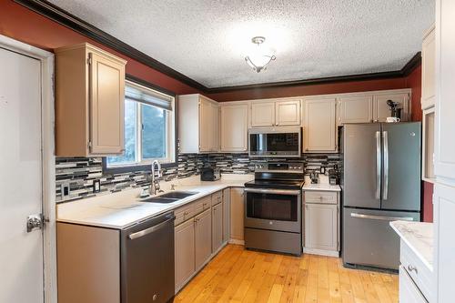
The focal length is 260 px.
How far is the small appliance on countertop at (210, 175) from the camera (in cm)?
426.6
